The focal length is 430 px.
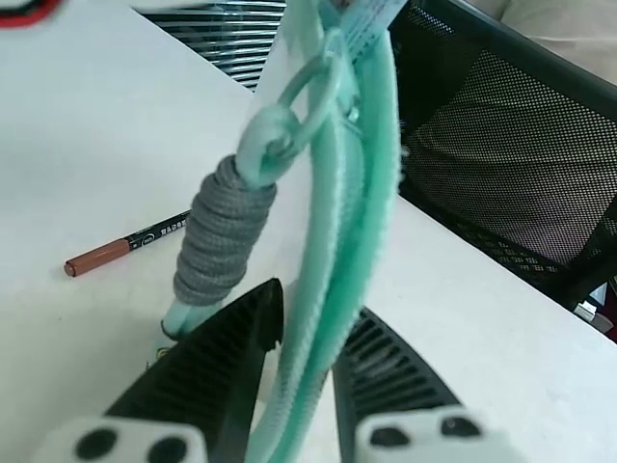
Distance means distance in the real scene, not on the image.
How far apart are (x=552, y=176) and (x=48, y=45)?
619 mm

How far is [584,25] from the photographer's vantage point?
0.537 m

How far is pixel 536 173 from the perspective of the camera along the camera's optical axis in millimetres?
631

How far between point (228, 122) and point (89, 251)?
0.574ft

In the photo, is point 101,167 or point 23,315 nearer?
point 23,315

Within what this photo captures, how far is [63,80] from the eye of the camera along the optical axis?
343 millimetres

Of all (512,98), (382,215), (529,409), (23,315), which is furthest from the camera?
(512,98)

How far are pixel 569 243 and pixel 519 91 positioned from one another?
24.7 centimetres

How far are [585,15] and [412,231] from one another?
399 millimetres

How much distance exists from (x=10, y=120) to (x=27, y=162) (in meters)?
0.044

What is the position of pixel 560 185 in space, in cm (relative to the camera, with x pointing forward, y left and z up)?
(62.0, -34.4, 6.6)

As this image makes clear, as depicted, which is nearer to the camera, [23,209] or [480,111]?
[23,209]

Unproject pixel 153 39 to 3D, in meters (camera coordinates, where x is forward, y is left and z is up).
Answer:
(0.426, 0.161, 0.188)

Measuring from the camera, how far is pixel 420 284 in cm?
33.3

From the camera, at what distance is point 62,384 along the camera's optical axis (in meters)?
0.207

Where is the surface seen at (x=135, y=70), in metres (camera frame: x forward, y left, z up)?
(0.382, 0.160, 0.141)

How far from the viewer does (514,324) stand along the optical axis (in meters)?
0.340

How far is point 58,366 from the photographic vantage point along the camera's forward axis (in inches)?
8.32

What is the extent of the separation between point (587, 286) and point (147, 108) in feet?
2.163

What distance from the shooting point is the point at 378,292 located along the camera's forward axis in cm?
31.2

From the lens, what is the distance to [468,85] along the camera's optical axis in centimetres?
62.6

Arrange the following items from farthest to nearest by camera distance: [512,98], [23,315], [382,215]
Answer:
[512,98] → [23,315] → [382,215]

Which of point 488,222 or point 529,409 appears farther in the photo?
point 488,222
